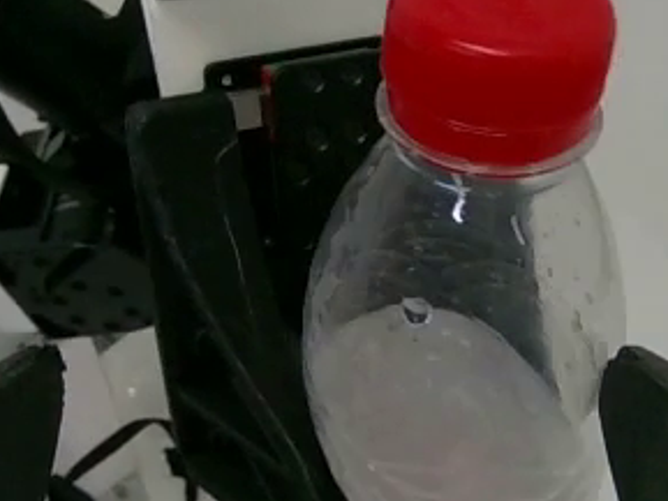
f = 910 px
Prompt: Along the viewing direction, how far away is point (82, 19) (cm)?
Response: I'd estimate 26.1 cm.

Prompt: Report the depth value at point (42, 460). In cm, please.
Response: I'd estimate 13.9 cm.

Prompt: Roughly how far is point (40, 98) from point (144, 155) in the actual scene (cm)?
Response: Close to 9.0 cm.

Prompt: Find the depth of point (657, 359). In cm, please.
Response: 13.7 cm or so.

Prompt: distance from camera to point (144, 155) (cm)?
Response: The camera is 19.8 cm from point (144, 155).

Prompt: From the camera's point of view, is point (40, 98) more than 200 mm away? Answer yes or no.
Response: yes

